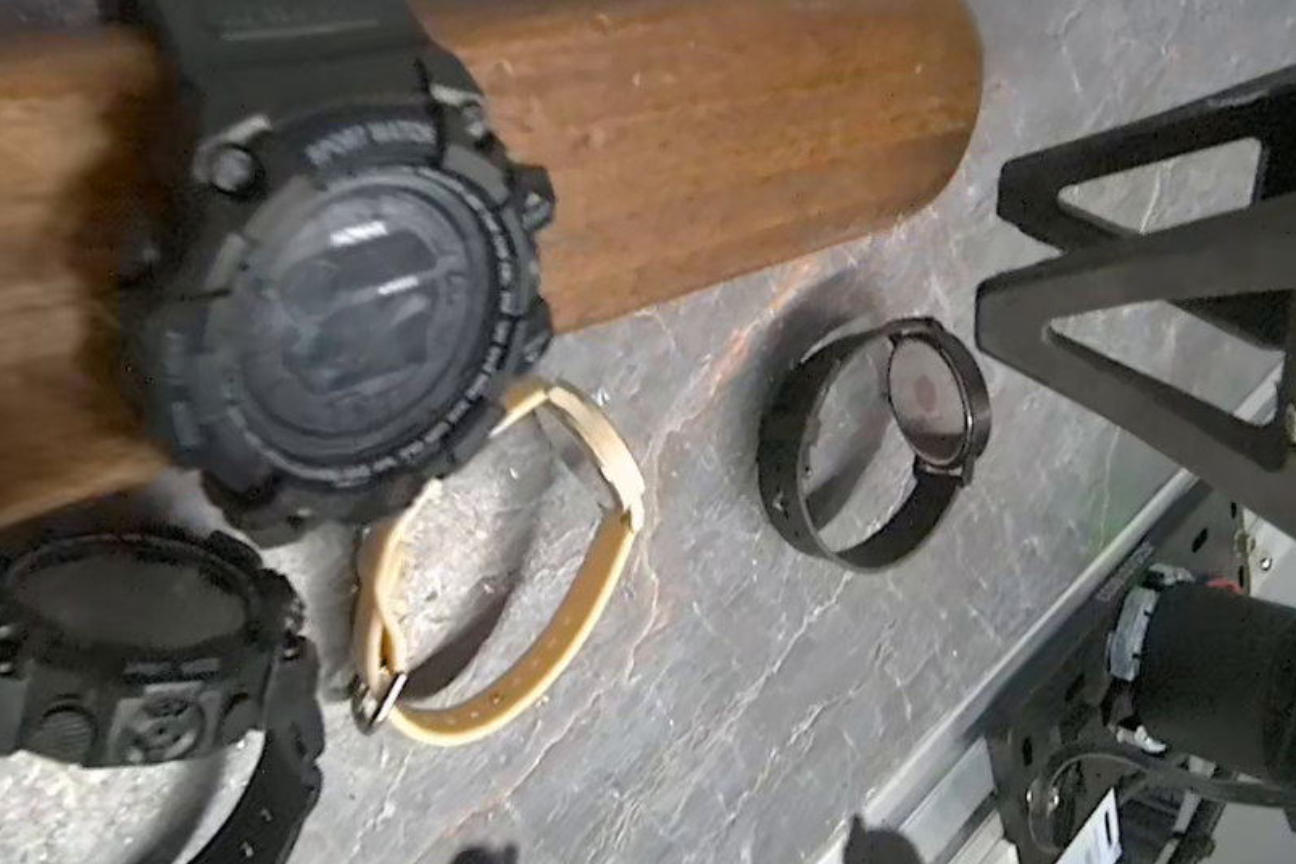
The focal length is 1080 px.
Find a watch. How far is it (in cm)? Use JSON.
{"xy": [332, 286], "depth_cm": 12.0}
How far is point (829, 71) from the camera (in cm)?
19.4
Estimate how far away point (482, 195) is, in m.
0.130
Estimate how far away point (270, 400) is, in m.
0.119
